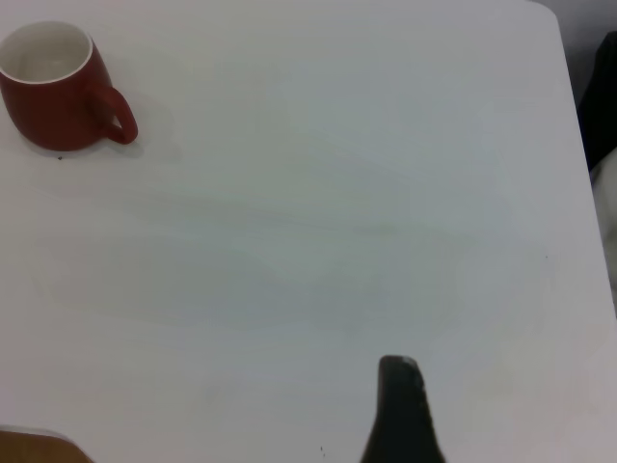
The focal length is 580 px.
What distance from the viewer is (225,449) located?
434mm

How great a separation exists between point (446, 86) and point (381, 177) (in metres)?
0.14

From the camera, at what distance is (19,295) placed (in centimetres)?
48.3

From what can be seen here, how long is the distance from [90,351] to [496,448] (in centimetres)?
32.1

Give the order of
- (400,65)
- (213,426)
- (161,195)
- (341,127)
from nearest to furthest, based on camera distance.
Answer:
1. (213,426)
2. (161,195)
3. (341,127)
4. (400,65)

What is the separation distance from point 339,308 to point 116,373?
7.30 inches

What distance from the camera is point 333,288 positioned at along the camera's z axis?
1.653 ft

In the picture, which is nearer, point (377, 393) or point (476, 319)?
point (377, 393)

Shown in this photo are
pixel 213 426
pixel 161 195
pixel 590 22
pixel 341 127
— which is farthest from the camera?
pixel 590 22

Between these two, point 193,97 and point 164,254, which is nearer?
point 164,254

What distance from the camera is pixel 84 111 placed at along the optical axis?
51.9 centimetres

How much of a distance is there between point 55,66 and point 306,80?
243mm

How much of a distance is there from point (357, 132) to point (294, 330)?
0.722ft

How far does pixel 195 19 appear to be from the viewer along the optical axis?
0.65 meters

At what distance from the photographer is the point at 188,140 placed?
572mm

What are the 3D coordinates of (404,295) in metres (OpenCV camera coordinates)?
(0.087, 0.051, 0.505)

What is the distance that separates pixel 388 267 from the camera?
1.698 ft

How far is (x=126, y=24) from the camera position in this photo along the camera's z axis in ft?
2.11

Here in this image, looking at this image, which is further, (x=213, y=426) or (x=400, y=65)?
(x=400, y=65)

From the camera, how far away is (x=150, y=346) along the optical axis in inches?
18.44

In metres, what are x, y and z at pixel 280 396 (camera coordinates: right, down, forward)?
(-0.018, 0.124, 0.456)

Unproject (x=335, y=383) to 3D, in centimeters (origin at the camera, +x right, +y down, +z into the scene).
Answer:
(2.6, 11.6, 46.4)

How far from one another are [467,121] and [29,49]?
421 millimetres
